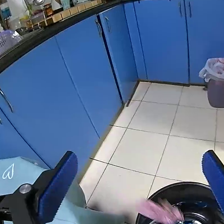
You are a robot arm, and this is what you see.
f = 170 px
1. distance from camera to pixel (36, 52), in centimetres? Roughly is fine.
63 centimetres
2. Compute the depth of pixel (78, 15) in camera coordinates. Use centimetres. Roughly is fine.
78 centimetres
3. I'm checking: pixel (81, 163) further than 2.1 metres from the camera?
No
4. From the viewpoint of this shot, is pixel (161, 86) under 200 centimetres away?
Yes
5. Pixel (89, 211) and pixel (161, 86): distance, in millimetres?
1329 millimetres
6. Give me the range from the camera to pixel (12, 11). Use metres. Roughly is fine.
0.90 metres
